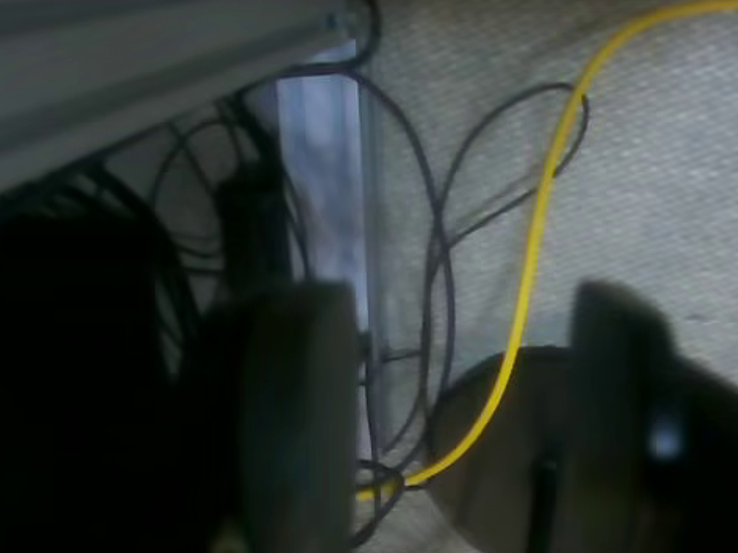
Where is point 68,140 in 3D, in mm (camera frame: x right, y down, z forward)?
(-93, -41, 288)

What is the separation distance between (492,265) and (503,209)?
44 millimetres

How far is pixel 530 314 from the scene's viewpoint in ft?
2.222

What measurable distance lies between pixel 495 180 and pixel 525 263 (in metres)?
0.066

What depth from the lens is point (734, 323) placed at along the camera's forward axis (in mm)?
642

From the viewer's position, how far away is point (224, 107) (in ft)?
1.986

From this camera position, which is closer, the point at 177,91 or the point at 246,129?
the point at 177,91

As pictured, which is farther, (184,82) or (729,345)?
(729,345)

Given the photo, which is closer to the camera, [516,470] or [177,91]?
[177,91]

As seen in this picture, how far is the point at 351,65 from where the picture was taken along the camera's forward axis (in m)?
0.582

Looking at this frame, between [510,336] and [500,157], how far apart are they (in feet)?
0.449

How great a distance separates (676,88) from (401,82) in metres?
0.191

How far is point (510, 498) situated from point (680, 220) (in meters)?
0.275

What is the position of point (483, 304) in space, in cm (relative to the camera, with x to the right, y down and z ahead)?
(9.1, 2.3, 67.3)

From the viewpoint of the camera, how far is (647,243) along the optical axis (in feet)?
2.086

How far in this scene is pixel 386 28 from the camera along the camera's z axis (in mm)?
621

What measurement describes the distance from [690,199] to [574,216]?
3.33 inches

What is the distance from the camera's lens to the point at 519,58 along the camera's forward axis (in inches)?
23.98

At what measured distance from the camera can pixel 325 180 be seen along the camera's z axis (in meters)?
0.611

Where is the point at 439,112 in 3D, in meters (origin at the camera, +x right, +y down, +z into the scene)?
(0.053, -0.116, 0.634)

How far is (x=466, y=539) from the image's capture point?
0.744m
